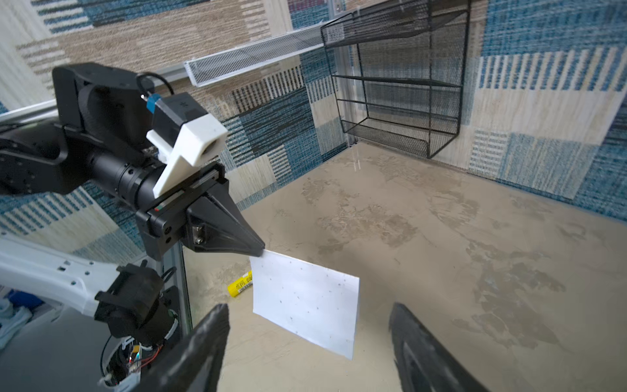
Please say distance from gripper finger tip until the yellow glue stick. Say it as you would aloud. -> Sixteen inches
